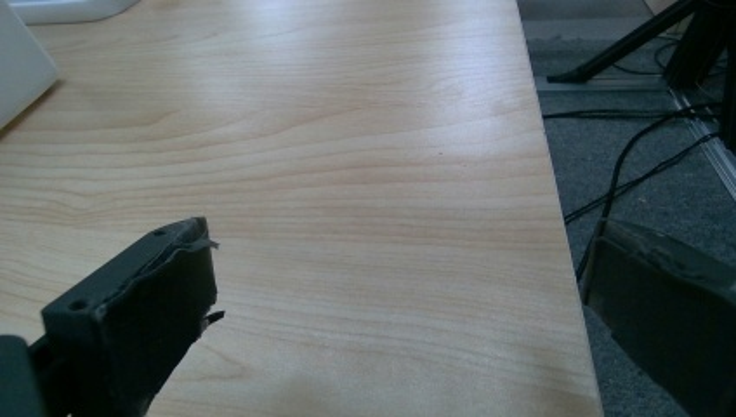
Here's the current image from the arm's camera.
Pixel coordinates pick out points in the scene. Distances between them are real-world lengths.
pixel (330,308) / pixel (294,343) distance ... 16 mm.
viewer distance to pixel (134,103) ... 228 mm.
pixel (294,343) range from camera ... 118 mm.
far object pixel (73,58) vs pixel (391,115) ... Pixel (73,58).
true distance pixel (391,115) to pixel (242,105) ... 87 mm.
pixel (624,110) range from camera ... 1015 mm.
